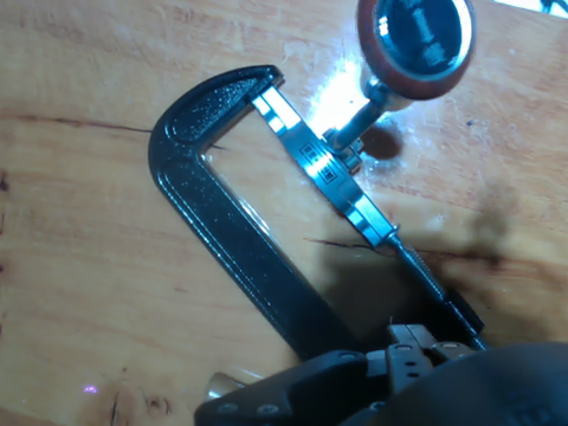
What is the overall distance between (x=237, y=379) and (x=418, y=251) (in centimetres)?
19.1

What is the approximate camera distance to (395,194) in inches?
17.28

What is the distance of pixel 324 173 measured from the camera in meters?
0.36

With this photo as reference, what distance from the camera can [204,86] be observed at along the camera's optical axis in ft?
1.42

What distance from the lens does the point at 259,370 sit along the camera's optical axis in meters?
0.46

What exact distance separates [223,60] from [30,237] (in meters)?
0.23

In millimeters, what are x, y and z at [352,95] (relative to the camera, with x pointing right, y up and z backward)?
(56, 97, -438)

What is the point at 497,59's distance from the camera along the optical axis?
42.2cm

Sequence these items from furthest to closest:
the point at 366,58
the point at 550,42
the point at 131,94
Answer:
the point at 131,94 > the point at 550,42 > the point at 366,58

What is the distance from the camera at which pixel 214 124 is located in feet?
1.43

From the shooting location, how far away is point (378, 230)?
412 millimetres

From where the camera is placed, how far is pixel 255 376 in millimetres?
465

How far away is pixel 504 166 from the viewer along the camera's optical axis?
1.399ft

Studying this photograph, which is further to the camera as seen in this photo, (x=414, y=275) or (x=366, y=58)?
(x=414, y=275)

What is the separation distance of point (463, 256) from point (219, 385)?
0.23 m

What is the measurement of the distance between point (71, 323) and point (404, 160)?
1.051ft

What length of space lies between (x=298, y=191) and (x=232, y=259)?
79 mm

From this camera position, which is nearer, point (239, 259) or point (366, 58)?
point (366, 58)

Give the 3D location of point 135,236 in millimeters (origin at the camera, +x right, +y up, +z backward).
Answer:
(-127, -20, -469)

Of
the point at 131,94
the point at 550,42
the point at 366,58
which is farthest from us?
the point at 131,94

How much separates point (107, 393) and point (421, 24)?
42.6 centimetres

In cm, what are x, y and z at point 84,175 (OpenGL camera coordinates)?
(-17.0, 3.2, -47.1)
